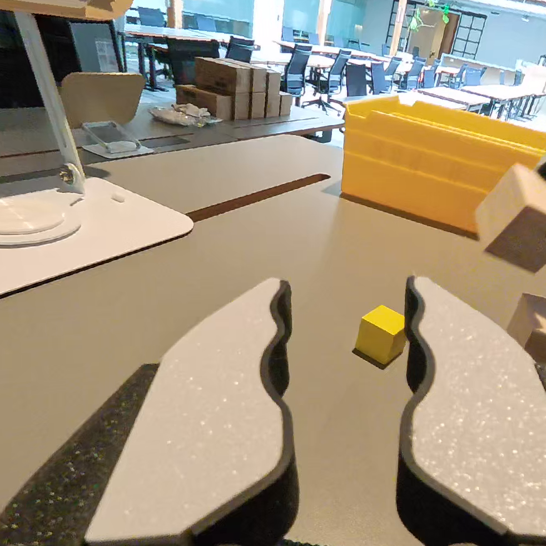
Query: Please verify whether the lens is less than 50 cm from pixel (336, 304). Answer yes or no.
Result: yes
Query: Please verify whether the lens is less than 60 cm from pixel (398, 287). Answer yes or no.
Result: yes
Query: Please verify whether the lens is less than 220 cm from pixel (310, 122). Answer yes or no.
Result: no
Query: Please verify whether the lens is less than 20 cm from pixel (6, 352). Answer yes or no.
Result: no
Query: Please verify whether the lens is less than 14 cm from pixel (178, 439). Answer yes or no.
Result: yes
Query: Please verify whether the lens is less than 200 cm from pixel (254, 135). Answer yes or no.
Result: no
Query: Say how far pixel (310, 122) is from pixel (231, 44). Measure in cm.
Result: Straight line: 277.7 cm.
